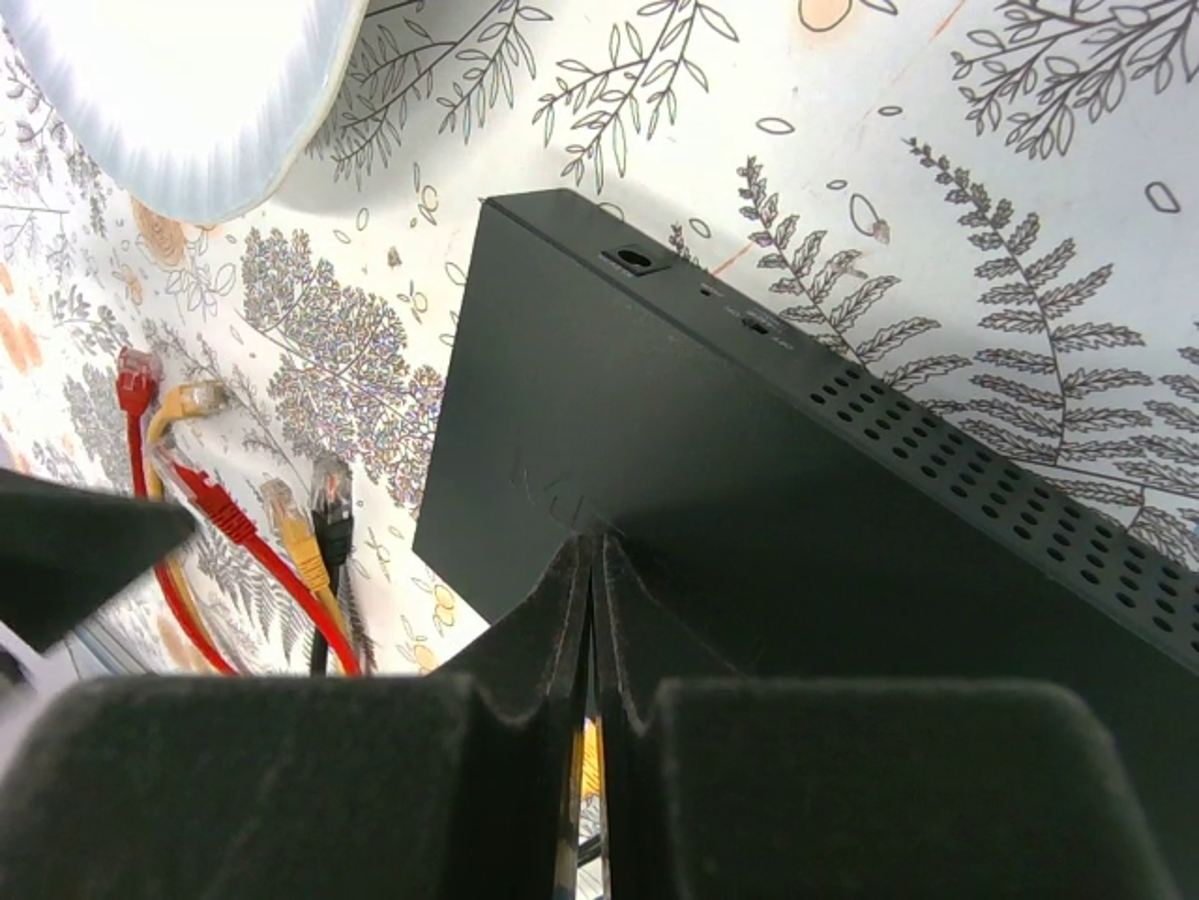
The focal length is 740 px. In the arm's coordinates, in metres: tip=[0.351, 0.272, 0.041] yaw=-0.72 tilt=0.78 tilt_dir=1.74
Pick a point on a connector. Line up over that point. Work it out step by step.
Connector: pixel (139, 370)
Spot straight below the gripper: (669, 503)
Gap right in the image: about -0.288 m
Gap up in the image: about -0.020 m (measured parallel to the ground, though from here the point appears above the landing spot)
Image right, in the arm's axes = (cos(yaw), sin(yaw)) = (cos(-0.72), sin(-0.72)) = (0.752, -0.659)
Image up, in the arm's axes = (-sin(yaw), cos(yaw)) = (0.659, 0.752)
Move = gap right * image right + gap up * image up = -0.288 * (0.752, -0.659) + (-0.020) * (0.659, 0.752) = (-0.230, 0.175) m
Target = tip + move = (0.351, 0.272) + (-0.230, 0.175) = (0.121, 0.447) m
Length of the move = sqrt((-0.230)^2 + 0.175^2) = 0.289 m
Already lined up (within 0.02 m)? 0.289 >= 0.02, so no
